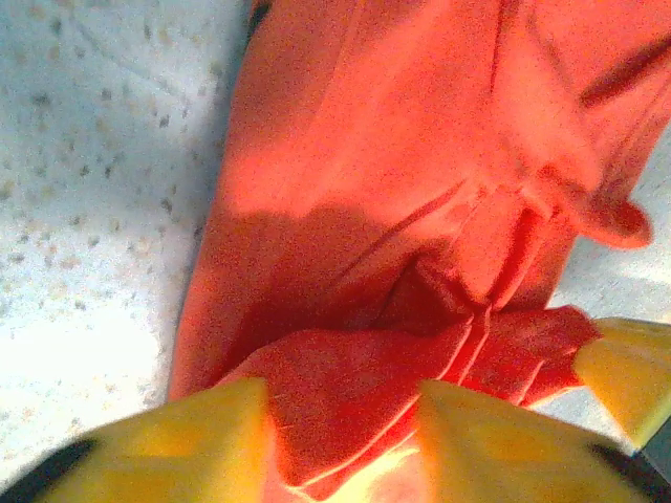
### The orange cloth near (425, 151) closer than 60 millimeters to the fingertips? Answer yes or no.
no

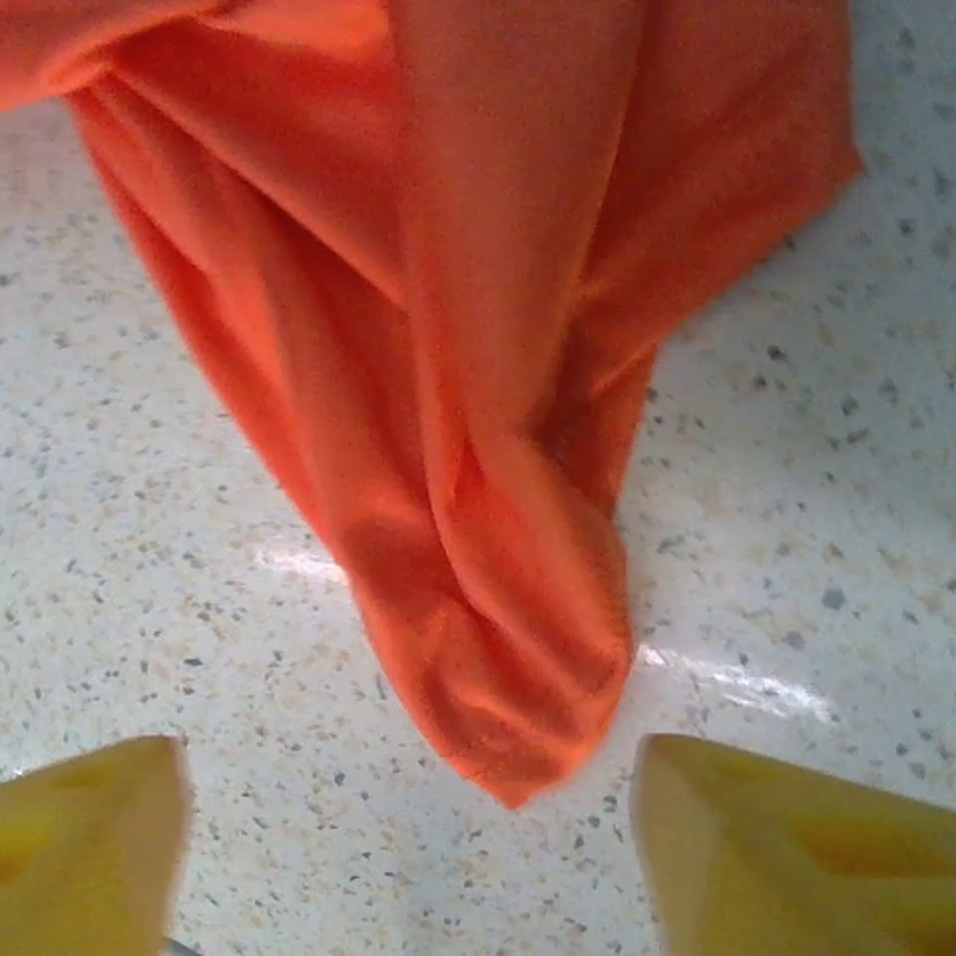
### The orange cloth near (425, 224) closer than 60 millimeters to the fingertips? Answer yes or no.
no

